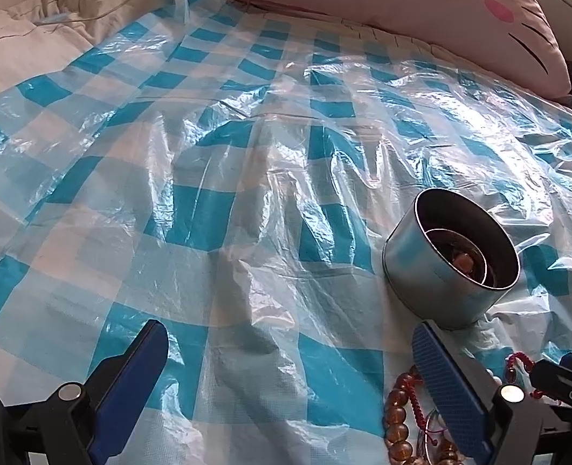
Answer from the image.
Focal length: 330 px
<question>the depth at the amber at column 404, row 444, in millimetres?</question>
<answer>133 mm</answer>
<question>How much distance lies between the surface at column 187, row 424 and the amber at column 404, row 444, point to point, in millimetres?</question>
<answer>106 mm</answer>
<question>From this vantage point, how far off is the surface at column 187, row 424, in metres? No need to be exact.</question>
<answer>0.13 m</answer>
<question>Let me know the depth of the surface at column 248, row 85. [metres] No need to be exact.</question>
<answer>0.39 m</answer>
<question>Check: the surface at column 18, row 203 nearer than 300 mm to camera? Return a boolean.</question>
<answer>True</answer>
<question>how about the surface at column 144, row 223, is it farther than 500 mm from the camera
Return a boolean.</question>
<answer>False</answer>
